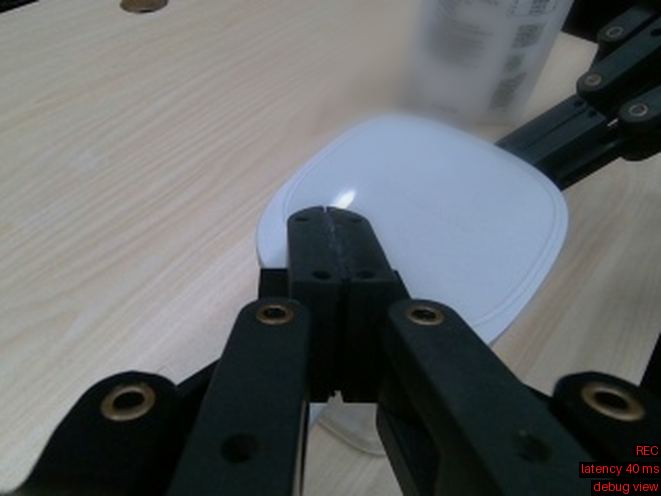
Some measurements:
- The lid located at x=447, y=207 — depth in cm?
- 12.4 centimeters
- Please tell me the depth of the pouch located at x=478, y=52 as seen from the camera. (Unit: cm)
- 30.1 centimeters
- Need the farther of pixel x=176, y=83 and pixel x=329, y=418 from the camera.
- Pixel x=176, y=83
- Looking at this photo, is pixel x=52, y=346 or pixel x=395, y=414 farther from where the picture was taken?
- Pixel x=52, y=346
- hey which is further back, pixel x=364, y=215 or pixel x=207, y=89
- Pixel x=207, y=89
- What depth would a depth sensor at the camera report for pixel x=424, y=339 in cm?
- 7.0 centimeters
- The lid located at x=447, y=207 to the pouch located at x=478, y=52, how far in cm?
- 22.2 centimeters
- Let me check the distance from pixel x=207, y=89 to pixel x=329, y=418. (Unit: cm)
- 28.0 centimeters
